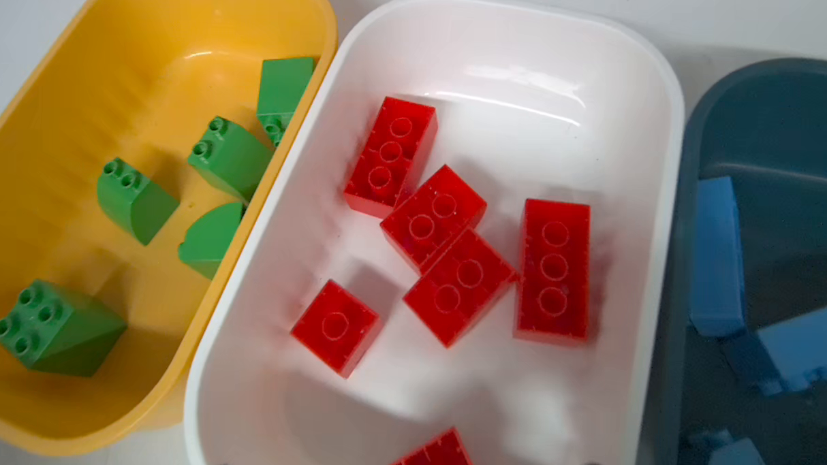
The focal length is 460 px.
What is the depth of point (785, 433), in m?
0.202
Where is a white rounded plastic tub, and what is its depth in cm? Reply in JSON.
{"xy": [552, 92], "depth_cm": 26.2}
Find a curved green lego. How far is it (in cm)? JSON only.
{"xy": [201, 251], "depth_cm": 23.7}
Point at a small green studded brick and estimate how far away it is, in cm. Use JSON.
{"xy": [61, 330], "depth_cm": 22.2}
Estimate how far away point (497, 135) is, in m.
0.274
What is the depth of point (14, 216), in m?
0.257
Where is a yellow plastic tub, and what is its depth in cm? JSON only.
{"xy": [152, 64], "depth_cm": 31.3}
